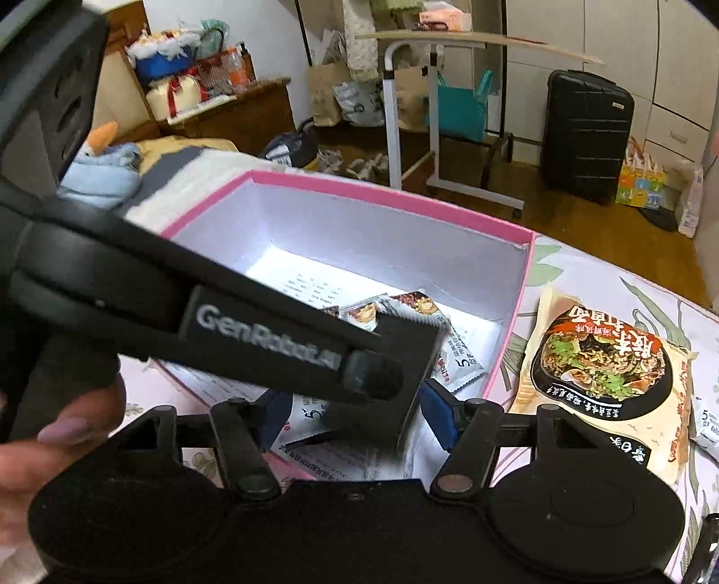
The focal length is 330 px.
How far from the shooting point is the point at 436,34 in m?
0.550

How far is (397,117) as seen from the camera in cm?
77.5

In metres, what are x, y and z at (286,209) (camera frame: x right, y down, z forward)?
(-0.074, -0.110, 0.341)

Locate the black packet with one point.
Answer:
(405, 355)

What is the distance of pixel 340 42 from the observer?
125.9 cm

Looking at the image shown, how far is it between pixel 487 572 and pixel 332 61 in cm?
184.3

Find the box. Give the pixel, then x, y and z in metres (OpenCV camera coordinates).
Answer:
[387,193], at (0.026, -0.098, 0.266)

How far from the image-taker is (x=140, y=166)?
72.5cm

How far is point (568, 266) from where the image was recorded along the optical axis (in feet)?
1.081

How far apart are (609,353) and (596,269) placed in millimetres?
171

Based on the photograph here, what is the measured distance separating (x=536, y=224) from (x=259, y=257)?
1071 mm

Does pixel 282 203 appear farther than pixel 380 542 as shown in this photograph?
Yes

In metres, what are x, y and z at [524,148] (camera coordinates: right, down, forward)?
(0.792, -0.776, 1.302)

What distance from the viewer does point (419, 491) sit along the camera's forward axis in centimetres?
5.6

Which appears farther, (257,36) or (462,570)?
(257,36)

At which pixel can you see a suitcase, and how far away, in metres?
(584, 135), 0.953 metres

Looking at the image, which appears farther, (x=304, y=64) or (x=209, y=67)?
(x=304, y=64)

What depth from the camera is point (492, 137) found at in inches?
48.64

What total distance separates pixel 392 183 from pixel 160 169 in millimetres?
659

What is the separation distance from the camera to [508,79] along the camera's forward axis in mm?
1076
